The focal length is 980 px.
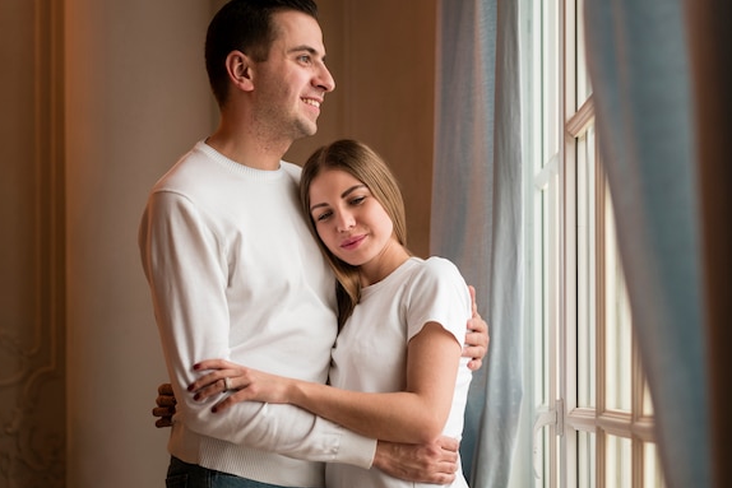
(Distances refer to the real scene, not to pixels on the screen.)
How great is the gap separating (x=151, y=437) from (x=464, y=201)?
2021 millimetres

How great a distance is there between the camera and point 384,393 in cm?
185

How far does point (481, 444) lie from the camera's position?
222cm

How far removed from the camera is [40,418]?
12.4 ft

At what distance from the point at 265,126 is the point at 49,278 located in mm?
2023

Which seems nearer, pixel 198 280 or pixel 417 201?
pixel 198 280

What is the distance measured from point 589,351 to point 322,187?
0.69m

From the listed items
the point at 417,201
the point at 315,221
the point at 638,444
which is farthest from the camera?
the point at 417,201

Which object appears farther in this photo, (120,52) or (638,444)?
(120,52)

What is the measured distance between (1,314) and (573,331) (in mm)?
2474

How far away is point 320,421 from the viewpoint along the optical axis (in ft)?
5.94

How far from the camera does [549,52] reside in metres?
2.52

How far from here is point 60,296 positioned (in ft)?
12.5

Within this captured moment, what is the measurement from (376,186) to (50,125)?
2.24 m

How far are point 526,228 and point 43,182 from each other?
222 centimetres

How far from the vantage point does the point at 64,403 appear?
3.81 meters

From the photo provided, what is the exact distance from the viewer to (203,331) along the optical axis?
6.03 feet

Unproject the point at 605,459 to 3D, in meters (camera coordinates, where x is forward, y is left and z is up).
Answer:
(1.94, -0.47, -0.43)

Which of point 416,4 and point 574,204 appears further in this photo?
point 416,4

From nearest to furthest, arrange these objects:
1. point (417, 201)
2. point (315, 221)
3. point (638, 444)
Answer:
point (638, 444)
point (315, 221)
point (417, 201)

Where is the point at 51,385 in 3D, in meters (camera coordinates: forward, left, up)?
(3.81, 1.23, -0.55)

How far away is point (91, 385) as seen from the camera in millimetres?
3755

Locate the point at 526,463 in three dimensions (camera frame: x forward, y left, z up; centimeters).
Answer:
(228, -37, -51)
